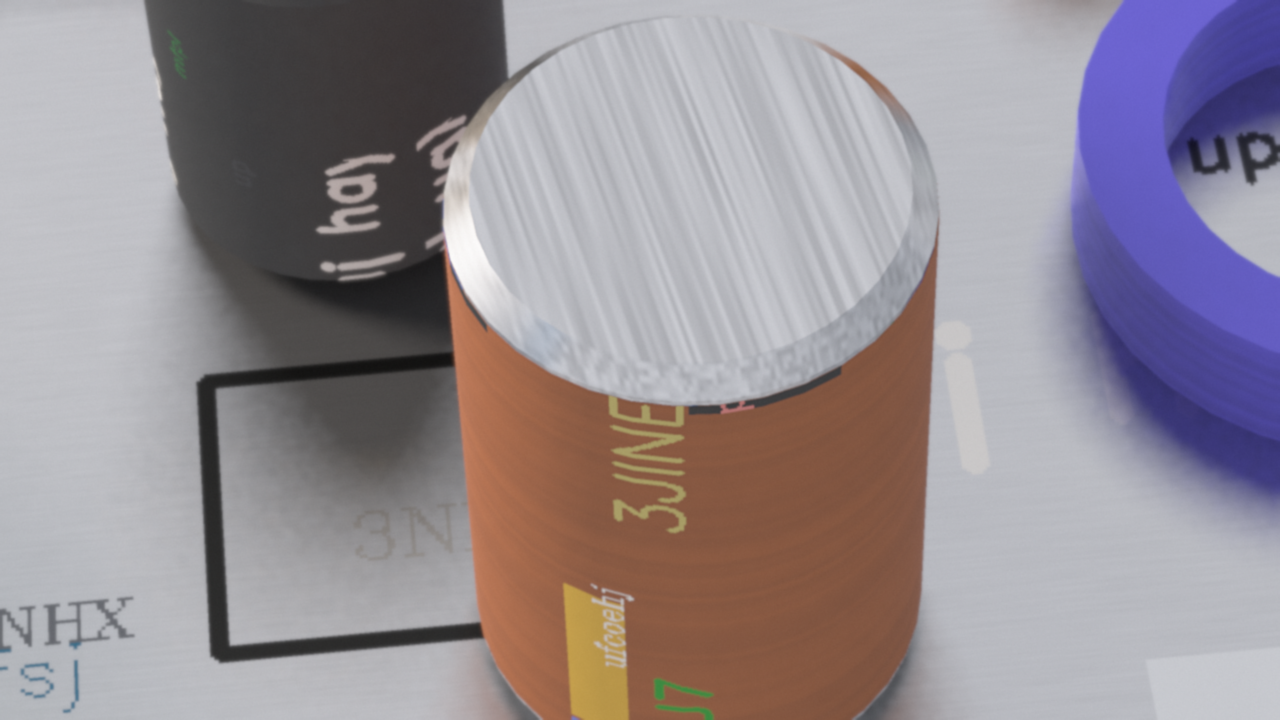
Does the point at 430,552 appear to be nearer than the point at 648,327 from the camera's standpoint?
No

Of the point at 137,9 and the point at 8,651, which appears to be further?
the point at 137,9

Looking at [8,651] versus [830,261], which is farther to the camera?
[8,651]

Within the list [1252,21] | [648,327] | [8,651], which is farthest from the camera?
[1252,21]

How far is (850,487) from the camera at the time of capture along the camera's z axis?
2.296ft

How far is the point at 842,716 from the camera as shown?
29.56 inches

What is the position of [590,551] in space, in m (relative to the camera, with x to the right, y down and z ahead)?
(-0.008, 0.029, 0.705)

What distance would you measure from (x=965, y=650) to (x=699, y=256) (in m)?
0.118

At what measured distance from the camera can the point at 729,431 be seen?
0.675 meters

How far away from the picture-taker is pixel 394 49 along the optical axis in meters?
0.766

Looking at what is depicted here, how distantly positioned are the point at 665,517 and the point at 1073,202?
0.503 ft

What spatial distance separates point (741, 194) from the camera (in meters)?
0.686

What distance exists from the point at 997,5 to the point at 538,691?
177 millimetres

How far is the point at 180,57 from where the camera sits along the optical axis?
2.550 feet

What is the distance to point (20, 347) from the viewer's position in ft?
2.657

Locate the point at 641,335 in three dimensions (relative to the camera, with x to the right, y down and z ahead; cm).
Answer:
(0.0, -0.4, 67.1)

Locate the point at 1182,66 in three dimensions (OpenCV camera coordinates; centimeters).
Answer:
(9.6, -5.2, 81.6)

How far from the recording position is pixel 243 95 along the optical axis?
2.537 feet

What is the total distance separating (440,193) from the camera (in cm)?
80.1

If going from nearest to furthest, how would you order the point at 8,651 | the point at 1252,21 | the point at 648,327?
the point at 648,327 < the point at 8,651 < the point at 1252,21

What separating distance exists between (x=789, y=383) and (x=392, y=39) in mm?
126

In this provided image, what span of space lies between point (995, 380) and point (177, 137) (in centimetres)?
14.8

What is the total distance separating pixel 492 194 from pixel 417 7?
0.271ft
